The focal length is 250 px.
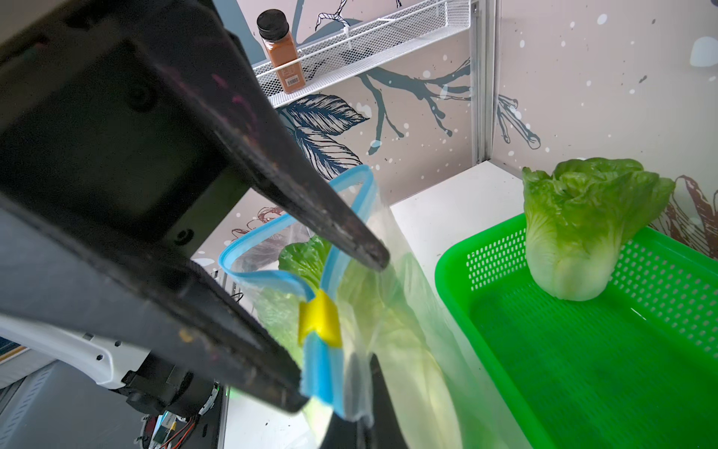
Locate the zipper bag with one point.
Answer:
(407, 311)

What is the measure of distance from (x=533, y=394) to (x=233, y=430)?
43.2cm

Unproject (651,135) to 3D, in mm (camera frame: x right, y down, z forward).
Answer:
(448, -124, 385)

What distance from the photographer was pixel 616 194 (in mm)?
276

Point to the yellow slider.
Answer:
(319, 323)

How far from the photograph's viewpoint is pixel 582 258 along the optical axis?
31.4 centimetres

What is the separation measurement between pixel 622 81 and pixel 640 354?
37.5cm

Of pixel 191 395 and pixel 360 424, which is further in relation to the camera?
pixel 191 395

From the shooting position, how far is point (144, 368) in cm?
33.6

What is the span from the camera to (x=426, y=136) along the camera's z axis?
2.207ft

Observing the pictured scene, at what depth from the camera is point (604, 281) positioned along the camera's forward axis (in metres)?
0.32

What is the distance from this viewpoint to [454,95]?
2.086 feet

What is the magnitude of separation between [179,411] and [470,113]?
2.762 ft

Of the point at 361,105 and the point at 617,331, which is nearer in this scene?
the point at 617,331

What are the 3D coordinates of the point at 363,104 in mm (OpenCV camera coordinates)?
(7, -253, 585)

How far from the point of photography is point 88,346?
30.4cm

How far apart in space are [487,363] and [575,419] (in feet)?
0.42

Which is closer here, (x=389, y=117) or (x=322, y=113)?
(x=322, y=113)

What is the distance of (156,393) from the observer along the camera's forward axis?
336 millimetres

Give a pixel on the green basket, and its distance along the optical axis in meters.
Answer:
(493, 264), 0.402 meters
